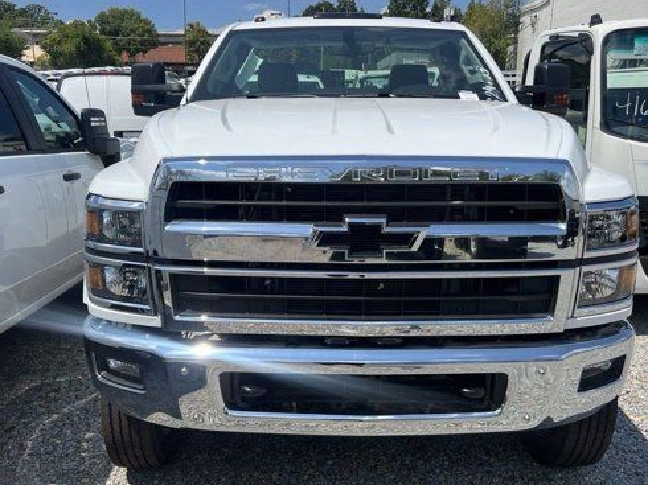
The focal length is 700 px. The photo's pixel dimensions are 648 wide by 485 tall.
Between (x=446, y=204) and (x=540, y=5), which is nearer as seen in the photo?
(x=446, y=204)

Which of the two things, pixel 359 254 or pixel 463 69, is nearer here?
pixel 359 254

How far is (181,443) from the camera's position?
3314 mm

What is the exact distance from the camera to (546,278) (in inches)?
98.5

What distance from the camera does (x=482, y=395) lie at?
254 cm

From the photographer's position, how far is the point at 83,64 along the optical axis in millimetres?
52857

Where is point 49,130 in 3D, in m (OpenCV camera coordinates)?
(-1.87, -0.77, 4.81)

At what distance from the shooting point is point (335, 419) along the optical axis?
2472 mm

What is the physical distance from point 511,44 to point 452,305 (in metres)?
51.1

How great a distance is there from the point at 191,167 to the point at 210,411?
869mm

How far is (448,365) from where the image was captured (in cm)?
242

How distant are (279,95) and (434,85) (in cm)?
89

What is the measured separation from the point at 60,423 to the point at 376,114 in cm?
225

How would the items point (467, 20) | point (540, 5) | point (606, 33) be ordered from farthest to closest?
point (467, 20) > point (540, 5) > point (606, 33)

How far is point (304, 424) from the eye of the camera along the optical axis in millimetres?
2484

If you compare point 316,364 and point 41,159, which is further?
point 41,159

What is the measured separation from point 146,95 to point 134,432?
2085 millimetres

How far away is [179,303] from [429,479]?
4.68ft

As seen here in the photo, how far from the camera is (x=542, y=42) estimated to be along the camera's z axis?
6684 mm

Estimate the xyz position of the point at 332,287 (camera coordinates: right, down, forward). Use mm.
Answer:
(31, 161, 2480)

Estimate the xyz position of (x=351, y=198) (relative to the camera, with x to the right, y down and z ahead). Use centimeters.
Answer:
(9, -15, 241)

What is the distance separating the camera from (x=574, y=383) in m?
2.52

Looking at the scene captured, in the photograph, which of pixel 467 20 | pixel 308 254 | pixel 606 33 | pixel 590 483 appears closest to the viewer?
pixel 308 254
